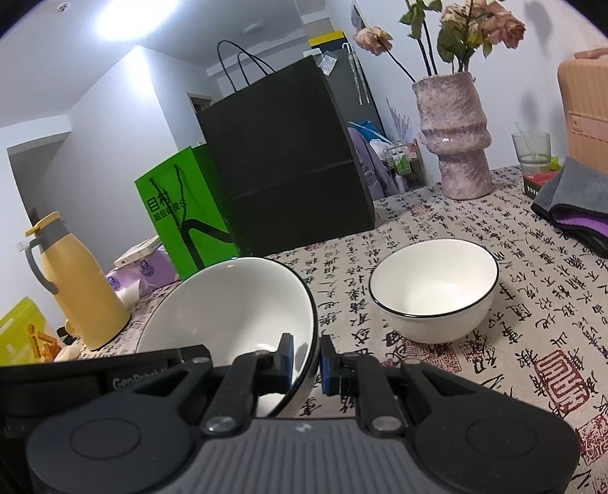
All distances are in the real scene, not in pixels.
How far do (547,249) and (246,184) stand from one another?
513 millimetres

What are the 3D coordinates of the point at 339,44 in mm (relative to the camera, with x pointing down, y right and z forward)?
(-2491, 370, 2289)

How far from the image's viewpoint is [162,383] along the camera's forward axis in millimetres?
72

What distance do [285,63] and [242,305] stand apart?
5.01m

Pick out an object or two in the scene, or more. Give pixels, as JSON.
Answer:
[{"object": "glass", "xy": [532, 148]}, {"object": "folded grey-purple cloth", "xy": [578, 205]}]

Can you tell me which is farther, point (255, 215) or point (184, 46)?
point (184, 46)

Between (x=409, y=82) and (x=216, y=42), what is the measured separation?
3.15 m

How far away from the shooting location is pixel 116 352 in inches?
18.00

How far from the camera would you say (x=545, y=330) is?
0.598 ft

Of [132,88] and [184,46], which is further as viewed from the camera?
[184,46]

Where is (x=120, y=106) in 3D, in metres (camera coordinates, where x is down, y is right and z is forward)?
(-1.854, -2.037, 2.215)

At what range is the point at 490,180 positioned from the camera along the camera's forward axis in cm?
45.5

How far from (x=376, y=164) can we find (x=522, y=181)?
0.75 meters

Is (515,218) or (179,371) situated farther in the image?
(515,218)

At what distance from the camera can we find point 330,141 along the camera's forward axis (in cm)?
44.1

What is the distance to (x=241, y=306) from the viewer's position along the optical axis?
7.07 inches

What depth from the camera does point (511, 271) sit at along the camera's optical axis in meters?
0.26

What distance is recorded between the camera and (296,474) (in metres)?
0.04
